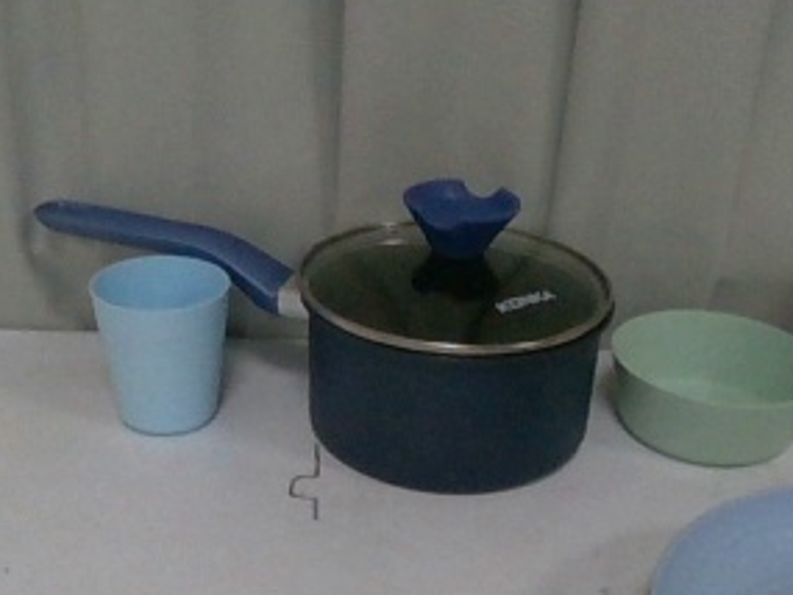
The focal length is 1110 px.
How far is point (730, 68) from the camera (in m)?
0.603
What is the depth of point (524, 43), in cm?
60.5
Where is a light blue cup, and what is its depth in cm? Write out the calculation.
Position in the image: (159, 304)
Endpoints: (159, 257), (159, 435)
Size in the image = 435 - 257 = 178 px
Actual size ~ 10.3 cm
Distance = focal length * actual size / size in the image = 1110 * 10.3 / 178 = 64.2 cm
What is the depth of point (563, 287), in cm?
58.1
